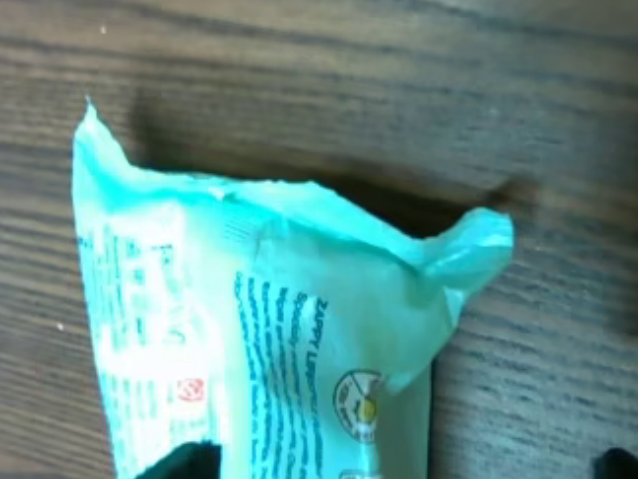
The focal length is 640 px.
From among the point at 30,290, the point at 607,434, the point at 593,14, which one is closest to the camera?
the point at 593,14

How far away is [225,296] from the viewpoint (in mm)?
108

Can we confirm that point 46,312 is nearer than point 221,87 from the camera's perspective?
No

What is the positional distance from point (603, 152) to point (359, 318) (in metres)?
0.048

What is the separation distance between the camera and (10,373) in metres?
0.176

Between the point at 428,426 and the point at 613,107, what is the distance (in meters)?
0.071

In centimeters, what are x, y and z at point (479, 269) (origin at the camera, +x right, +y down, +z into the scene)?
(2.8, 0.5, 10.8)

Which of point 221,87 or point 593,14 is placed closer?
point 593,14

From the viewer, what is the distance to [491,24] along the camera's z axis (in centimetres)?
10.1

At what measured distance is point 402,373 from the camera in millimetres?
107

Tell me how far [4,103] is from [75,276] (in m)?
0.040

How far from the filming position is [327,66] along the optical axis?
0.377 ft

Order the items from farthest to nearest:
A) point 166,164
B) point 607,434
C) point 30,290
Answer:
point 30,290 → point 166,164 → point 607,434

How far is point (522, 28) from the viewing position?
99 mm

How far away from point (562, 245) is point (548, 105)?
0.024 m

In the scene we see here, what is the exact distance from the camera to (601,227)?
103mm

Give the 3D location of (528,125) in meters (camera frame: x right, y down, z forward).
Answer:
(0.035, -0.019, 0.103)

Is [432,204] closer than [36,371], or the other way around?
[432,204]

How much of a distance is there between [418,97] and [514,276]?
0.036 m

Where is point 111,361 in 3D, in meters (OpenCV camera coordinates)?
(-0.038, 0.023, 0.126)

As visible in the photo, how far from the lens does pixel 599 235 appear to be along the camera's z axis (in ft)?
0.342

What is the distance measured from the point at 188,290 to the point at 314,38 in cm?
4.9

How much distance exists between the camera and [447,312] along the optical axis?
109 millimetres
